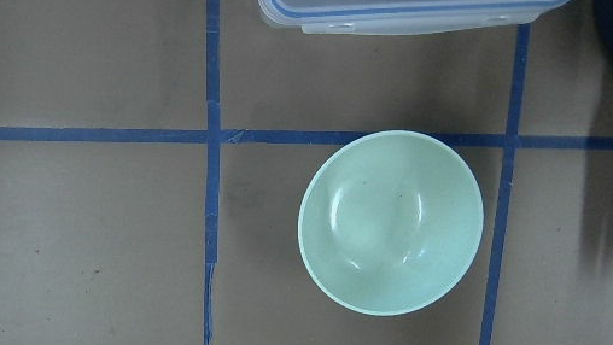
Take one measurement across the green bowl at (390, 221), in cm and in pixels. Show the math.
Actual size ≈ 13.5 cm
Opposite edges: (323, 290), (458, 155)
Apparent size = √((458 - 323)² + (290 - 155)²) = 191 px
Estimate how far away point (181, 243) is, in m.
0.46
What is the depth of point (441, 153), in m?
0.40
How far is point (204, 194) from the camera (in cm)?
45.0
